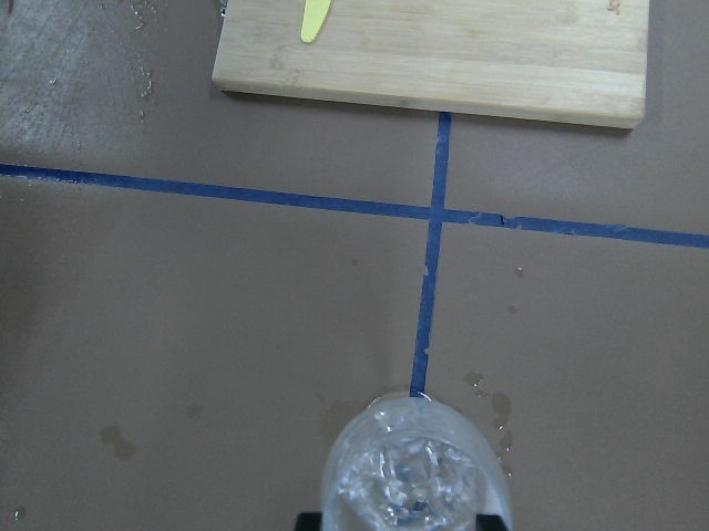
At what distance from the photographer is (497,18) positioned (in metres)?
0.397

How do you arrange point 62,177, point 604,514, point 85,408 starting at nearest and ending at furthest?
1. point 604,514
2. point 85,408
3. point 62,177

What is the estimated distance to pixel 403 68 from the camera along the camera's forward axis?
0.396 meters

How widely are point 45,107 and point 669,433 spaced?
546mm

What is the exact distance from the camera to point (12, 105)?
1.438 ft

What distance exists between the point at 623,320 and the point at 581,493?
12.3cm

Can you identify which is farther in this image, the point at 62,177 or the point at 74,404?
the point at 62,177

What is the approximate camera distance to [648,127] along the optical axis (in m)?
0.388

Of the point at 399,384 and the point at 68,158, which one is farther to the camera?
the point at 68,158

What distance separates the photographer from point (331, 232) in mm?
394

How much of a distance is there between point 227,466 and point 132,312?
0.451 feet

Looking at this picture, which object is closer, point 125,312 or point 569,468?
point 569,468

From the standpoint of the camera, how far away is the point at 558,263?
0.375 m

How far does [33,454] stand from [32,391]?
0.047 meters

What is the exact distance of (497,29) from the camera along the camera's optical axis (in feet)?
1.297

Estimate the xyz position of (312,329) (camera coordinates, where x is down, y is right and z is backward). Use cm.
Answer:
(4.9, -3.2, -38.2)

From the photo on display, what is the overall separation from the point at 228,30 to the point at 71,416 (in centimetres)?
32.5

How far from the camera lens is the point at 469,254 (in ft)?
1.252

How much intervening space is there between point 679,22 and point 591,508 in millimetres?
373

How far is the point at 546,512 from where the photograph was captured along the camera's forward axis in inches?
13.61

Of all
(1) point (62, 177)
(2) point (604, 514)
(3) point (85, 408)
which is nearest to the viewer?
(2) point (604, 514)

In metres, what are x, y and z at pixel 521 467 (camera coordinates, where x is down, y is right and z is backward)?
(0.140, 0.114, -0.352)

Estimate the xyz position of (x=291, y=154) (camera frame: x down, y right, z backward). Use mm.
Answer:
(-87, -51, -408)
